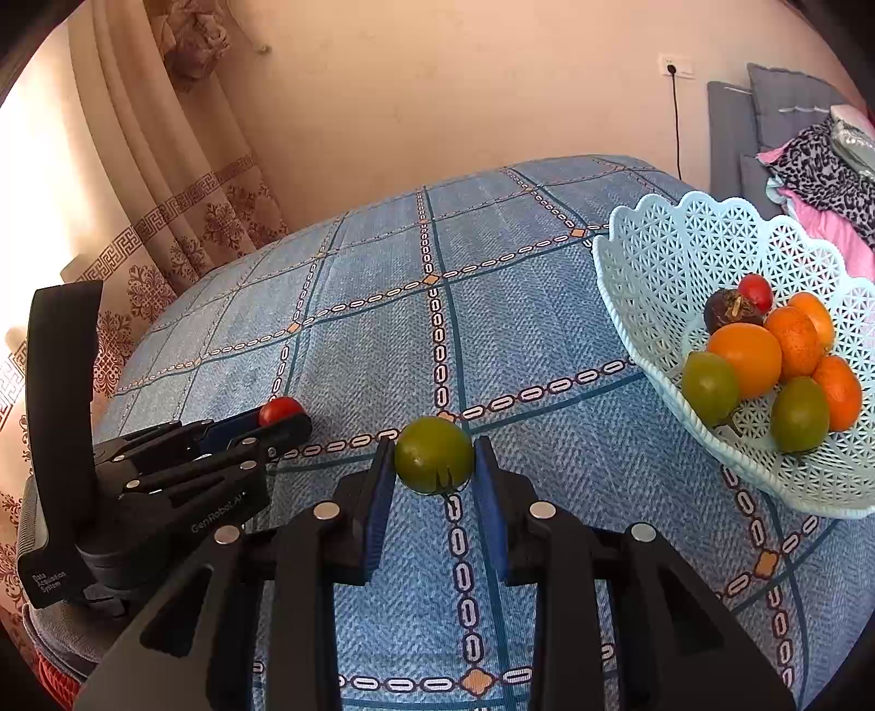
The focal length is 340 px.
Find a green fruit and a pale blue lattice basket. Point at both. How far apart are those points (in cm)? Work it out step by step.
Green fruit: at (432, 453), depth: about 11.0 cm
Pale blue lattice basket: at (663, 257), depth: about 16.6 cm
Offset in the image plane: about 17.1 cm
Depth offset = 16.6 - 11.0 = 5.6 cm
Total distance = sqrt(offset in the image plane^2 + depth offset^2) = sqrt(17.1^2 + 5.6^2) = 18.0 cm
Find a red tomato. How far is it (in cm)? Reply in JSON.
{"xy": [280, 408], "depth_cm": 18.0}
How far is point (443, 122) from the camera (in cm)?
87.1
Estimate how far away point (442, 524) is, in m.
0.137
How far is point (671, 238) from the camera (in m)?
0.166
